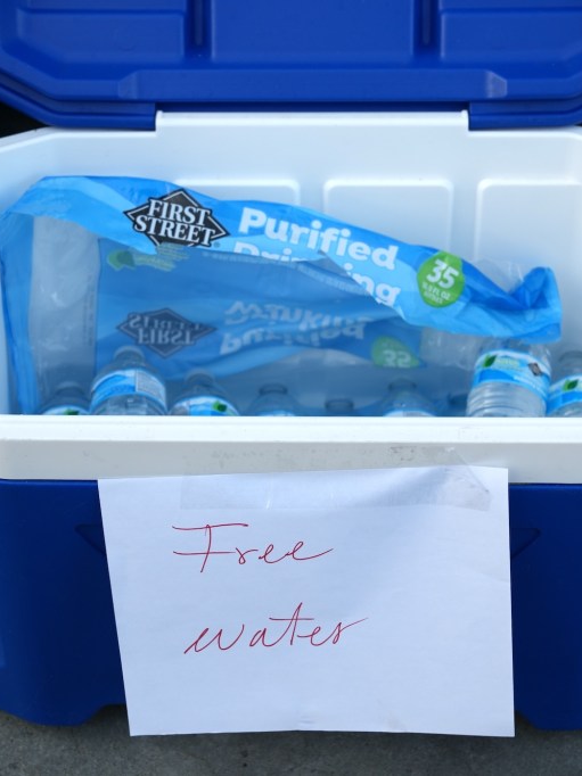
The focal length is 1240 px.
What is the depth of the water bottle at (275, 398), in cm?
131.2
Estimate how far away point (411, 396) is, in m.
1.29
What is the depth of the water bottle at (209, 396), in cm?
114.0
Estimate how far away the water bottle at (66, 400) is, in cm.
125.4
